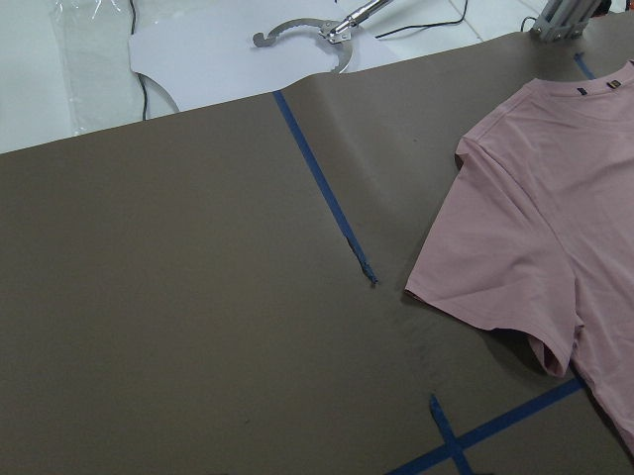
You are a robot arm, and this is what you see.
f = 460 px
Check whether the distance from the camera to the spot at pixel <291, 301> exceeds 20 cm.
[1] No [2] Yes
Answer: 2
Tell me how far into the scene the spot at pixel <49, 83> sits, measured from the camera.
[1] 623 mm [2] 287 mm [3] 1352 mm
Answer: 1
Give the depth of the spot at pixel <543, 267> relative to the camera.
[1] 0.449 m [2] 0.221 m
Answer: 1
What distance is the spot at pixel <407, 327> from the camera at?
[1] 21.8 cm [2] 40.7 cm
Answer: 2
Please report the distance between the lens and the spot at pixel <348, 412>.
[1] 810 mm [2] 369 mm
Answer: 2
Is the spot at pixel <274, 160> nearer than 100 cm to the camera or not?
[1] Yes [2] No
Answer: 1
